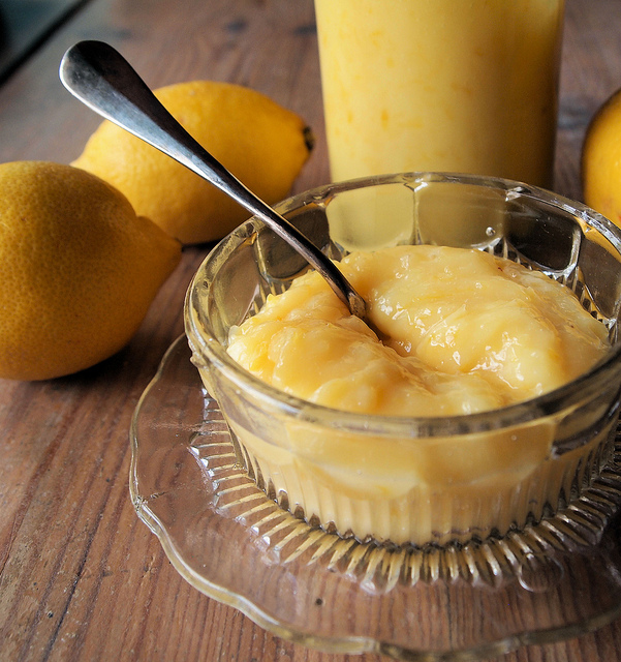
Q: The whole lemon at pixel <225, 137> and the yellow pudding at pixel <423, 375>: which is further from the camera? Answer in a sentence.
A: For the whole lemon at pixel <225, 137> versus the yellow pudding at pixel <423, 375>, the deeper object is the whole lemon.
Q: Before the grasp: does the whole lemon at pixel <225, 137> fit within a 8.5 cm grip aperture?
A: yes
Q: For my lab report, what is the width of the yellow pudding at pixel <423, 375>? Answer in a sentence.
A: From the image, the width of the yellow pudding at pixel <423, 375> is estimated at 8.8 cm.
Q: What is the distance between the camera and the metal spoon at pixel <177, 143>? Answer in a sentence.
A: From where the picture was taken, the metal spoon at pixel <177, 143> is about 30.9 cm away.
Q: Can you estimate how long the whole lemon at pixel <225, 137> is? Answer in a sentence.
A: Physically, the whole lemon at pixel <225, 137> is about 7.7 cm in length.
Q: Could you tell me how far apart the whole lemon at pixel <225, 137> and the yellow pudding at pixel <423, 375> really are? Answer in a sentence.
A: The whole lemon at pixel <225, 137> and the yellow pudding at pixel <423, 375> sit about 14.3 cm from each other.
